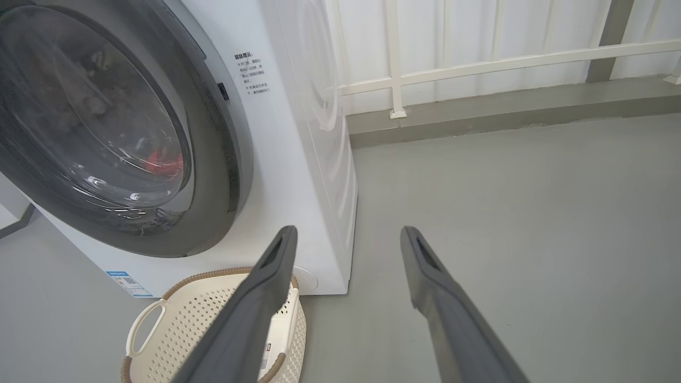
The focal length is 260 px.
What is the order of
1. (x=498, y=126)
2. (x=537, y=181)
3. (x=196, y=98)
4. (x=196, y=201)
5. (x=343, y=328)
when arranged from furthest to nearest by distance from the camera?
(x=498, y=126) → (x=537, y=181) → (x=343, y=328) → (x=196, y=201) → (x=196, y=98)

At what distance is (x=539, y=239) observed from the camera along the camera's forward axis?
1.971ft

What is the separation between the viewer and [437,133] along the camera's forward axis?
1095 millimetres

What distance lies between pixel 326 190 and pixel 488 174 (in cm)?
62.4

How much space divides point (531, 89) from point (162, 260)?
1486 millimetres

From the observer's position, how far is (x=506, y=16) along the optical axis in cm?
96.0

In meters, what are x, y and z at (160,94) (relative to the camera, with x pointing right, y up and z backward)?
(-0.217, 0.118, -0.306)

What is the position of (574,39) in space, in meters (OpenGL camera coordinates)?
(0.919, 0.603, -0.972)

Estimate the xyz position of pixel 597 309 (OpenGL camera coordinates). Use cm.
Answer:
(46.4, -21.2, -45.0)

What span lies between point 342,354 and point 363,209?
42.5 cm

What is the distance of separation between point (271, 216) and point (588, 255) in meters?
0.661

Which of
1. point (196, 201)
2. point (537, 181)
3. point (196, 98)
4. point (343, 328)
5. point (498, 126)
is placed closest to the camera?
point (196, 98)

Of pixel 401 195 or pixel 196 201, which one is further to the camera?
pixel 401 195

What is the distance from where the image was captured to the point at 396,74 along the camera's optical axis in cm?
106.7

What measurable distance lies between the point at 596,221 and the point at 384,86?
0.836m

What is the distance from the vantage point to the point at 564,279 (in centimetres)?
51.1

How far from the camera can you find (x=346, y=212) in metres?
0.643

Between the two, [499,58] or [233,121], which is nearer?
[233,121]

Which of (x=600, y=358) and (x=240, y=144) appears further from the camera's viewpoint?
(x=600, y=358)

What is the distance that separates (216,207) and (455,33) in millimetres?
1113

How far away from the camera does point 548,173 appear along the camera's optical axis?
2.551 feet

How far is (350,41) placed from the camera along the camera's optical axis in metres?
1.063

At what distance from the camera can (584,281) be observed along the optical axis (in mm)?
498
